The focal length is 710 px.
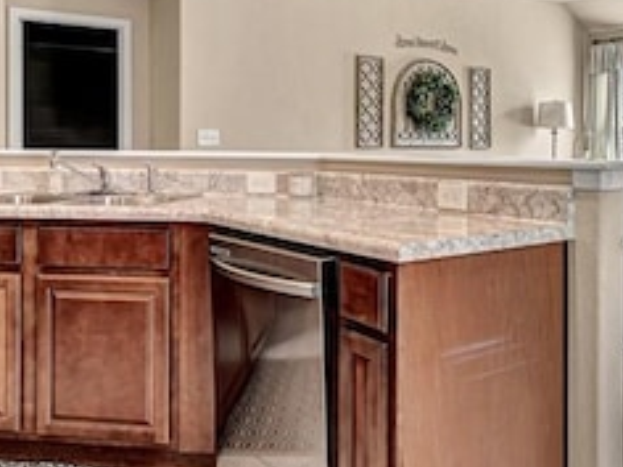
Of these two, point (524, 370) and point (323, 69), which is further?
point (323, 69)

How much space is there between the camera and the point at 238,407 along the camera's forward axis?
7.45 feet

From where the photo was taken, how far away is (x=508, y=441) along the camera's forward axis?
6.04 feet

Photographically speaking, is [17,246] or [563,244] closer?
[563,244]

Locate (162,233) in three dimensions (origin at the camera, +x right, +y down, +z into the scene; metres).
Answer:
(-0.48, -0.02, 2.40)

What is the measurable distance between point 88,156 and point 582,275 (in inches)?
82.3

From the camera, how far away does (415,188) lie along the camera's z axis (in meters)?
2.34

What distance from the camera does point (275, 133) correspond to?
5347 millimetres

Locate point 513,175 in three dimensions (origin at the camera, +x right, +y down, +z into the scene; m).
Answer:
(0.58, -0.17, 1.99)

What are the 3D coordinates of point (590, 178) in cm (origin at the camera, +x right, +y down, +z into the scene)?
(73, -15, 180)

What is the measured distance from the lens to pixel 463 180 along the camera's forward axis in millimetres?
2140

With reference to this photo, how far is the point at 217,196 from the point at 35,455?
3.62 feet

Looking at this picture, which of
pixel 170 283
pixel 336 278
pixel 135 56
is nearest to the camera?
pixel 336 278

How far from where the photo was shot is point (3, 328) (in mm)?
2537

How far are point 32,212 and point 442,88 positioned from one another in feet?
15.2

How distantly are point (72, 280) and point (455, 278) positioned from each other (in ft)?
4.52

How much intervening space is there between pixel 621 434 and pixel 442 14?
5087mm

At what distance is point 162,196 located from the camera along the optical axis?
2946mm

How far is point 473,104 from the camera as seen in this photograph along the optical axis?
21.8 feet

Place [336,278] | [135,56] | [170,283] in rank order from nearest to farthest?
[336,278]
[170,283]
[135,56]

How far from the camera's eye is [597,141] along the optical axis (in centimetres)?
766

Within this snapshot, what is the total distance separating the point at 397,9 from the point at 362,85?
2.70ft
